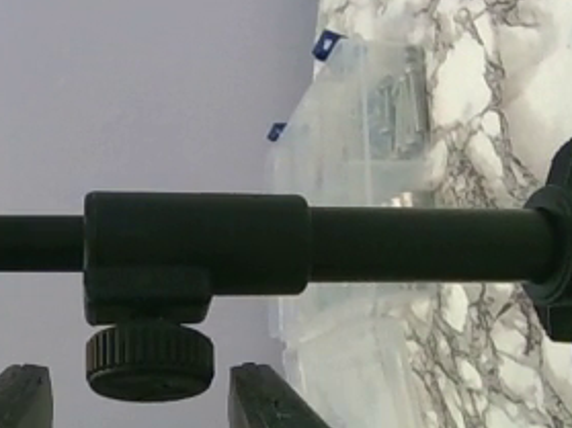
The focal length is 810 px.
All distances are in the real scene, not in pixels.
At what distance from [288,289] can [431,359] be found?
257 mm

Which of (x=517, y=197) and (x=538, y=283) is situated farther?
(x=517, y=197)

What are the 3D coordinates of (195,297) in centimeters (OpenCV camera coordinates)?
(-1.5, 1.4, 13.5)

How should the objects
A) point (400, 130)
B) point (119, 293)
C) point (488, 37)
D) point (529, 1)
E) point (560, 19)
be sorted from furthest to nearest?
point (400, 130)
point (488, 37)
point (529, 1)
point (560, 19)
point (119, 293)

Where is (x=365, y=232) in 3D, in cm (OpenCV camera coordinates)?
(1.4, 0.4, 14.8)

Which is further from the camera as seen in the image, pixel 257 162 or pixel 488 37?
pixel 257 162

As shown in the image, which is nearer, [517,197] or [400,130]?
[517,197]

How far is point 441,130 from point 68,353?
1.375 ft

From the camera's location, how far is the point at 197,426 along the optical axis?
711 millimetres

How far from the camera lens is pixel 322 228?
14.7cm

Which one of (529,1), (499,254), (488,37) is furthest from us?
(488,37)

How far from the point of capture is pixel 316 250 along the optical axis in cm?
14.6

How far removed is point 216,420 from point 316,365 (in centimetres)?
16.8

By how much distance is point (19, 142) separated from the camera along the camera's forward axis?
63.7 cm

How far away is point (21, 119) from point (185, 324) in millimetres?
542

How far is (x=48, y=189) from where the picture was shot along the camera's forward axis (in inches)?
25.52

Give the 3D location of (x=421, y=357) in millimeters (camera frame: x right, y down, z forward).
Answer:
(65, 71, 402)

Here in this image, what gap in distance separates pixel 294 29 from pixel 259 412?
22.61 inches

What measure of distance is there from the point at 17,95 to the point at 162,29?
0.127 meters

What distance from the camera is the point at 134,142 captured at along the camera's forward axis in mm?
654

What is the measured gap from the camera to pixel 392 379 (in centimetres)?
43.8

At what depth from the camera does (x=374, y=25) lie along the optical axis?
489 mm

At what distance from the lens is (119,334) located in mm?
130
